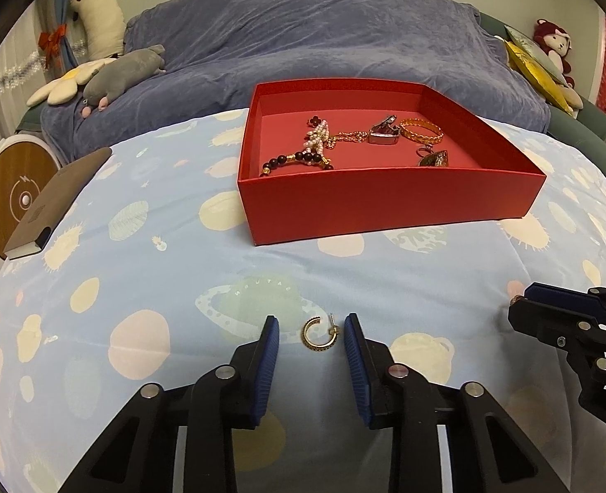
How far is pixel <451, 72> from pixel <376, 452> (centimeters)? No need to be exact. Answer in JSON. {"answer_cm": 109}
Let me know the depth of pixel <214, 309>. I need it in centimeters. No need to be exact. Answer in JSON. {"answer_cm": 13}
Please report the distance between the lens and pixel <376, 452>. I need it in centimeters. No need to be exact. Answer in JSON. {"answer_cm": 8}
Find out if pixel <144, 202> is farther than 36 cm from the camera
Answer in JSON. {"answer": false}
